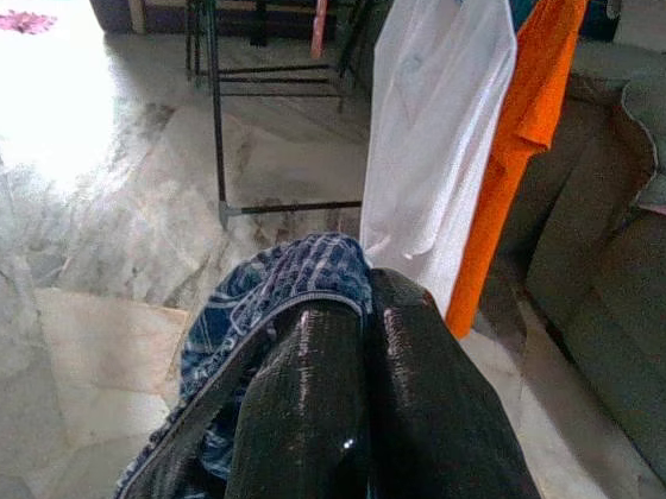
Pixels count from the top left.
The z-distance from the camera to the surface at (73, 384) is 34.0 inches.
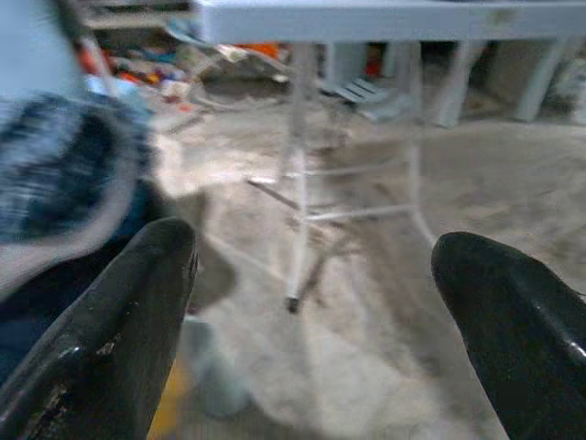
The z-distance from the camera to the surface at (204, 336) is 24.4 inches.
